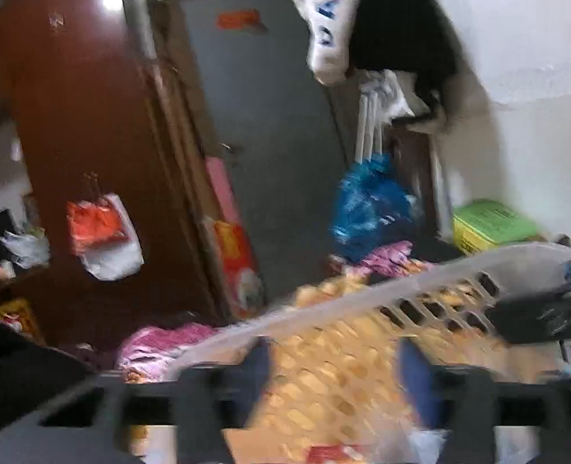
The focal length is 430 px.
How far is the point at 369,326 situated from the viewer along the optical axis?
0.274 m

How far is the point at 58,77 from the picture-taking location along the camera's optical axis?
1992 mm

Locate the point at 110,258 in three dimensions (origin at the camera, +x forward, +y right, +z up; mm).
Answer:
(2168, -943, -134)

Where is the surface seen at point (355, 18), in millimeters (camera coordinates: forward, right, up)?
(1095, 182, 605)

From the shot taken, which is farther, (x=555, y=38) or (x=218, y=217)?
(x=218, y=217)

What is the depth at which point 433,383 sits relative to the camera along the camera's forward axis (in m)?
0.102

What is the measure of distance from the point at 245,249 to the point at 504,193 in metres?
1.669

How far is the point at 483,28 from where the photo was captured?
1015 mm

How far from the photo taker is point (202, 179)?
256.9cm

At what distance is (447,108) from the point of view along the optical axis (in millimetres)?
1346

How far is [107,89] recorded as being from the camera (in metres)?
2.064

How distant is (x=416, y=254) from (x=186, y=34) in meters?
1.996

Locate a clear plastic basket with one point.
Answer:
(393, 288)

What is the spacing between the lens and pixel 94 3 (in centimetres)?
194.7

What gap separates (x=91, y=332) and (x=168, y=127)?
1.278 metres

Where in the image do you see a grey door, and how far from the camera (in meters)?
(265, 117), 2.539 meters

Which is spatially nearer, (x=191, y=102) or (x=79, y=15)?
(x=79, y=15)

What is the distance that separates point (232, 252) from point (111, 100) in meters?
1.111

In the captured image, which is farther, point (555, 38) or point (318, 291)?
point (318, 291)
